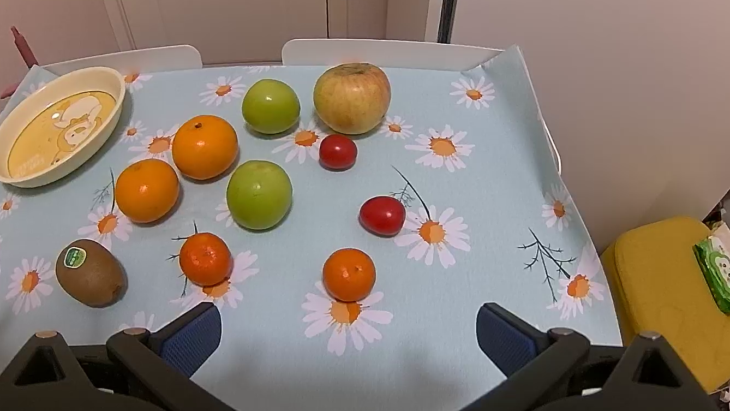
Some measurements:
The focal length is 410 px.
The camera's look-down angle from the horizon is 52 deg.
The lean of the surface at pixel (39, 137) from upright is 88 deg.
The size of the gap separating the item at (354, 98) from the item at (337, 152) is 0.5 inches.
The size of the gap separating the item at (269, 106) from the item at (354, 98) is 0.7 inches.
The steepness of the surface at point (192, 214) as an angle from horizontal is 0 deg.
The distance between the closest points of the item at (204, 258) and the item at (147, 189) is 1.9 inches.
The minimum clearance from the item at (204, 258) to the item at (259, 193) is 0.9 inches.
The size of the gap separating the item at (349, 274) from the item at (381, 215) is 1.4 inches.
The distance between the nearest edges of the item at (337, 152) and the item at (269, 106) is 1.7 inches.
